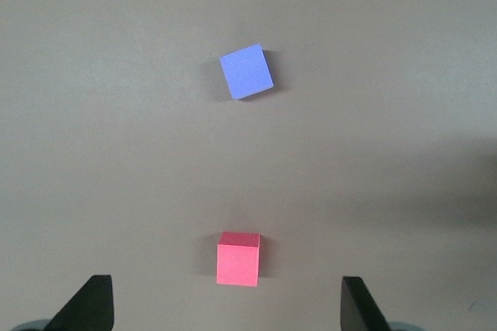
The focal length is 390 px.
Is the gripper going to be short of the purple-blue cube seen at 246,71 even after moving 100 centimetres in the direction it points?
no
Along the direction of approach, how far does the pinkish-red cube seen at 238,261 lie ahead of the tips in cm? Tell me briefly.
Approx. 40.0 centimetres.
what in-plane offset gets the end effector aligned with the purple-blue cube seen at 246,71 in the wrist cam view
Report lengths in cm. Tell me briefly.
Needs 0.3 centimetres right and 14.1 centimetres up to point at the purple-blue cube seen at 246,71.
